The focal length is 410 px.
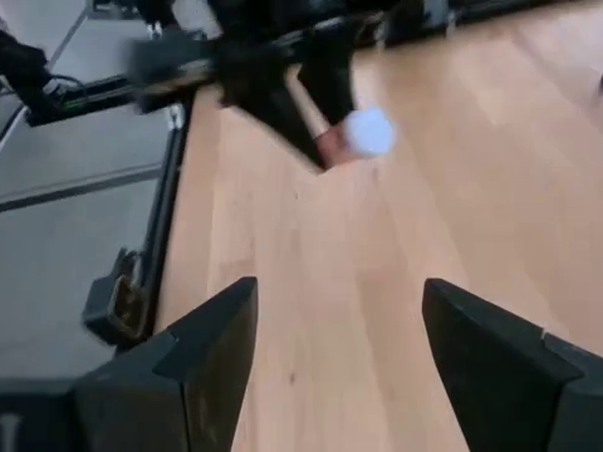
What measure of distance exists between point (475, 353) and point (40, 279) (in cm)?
189.7

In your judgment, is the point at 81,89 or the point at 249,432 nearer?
the point at 249,432

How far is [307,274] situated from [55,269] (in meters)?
1.62

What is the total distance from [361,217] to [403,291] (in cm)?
9.4

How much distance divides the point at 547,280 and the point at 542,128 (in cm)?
19.8

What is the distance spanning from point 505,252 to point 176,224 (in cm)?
33.8

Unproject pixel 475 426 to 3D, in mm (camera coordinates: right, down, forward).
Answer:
(35, 40, 81)

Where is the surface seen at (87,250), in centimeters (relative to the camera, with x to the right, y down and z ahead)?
(-88.4, 10.1, 168.3)

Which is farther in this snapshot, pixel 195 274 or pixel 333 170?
pixel 333 170

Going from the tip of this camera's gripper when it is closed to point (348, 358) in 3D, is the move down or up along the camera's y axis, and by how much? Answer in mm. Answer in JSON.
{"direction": "down", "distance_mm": 85}

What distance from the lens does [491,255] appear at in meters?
0.35

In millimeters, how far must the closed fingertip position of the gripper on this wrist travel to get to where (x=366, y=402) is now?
218

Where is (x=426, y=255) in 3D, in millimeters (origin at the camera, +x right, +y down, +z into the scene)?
(112, 26, 364)

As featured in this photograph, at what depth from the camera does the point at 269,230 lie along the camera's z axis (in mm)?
424

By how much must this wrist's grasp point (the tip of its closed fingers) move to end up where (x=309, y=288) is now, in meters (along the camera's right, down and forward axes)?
(-0.004, 0.038, 0.258)

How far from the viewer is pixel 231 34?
0.767 feet

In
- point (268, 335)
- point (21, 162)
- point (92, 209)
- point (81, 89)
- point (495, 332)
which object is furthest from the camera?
point (21, 162)

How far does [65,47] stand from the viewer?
10.372ft

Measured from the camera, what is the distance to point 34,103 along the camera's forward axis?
2.161 ft

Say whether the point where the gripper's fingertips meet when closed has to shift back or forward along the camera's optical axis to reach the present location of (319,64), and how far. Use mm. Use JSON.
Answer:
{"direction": "forward", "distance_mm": 132}

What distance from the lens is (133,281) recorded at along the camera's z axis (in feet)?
1.32

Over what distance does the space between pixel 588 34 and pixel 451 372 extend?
63.5 centimetres

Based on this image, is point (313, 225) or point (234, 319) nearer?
point (234, 319)

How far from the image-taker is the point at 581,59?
1.651 ft

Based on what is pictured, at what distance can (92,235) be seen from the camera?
1736 mm

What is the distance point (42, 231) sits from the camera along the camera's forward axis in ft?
6.00

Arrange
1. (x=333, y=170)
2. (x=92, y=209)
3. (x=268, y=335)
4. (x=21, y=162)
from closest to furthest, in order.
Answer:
1. (x=268, y=335)
2. (x=333, y=170)
3. (x=92, y=209)
4. (x=21, y=162)
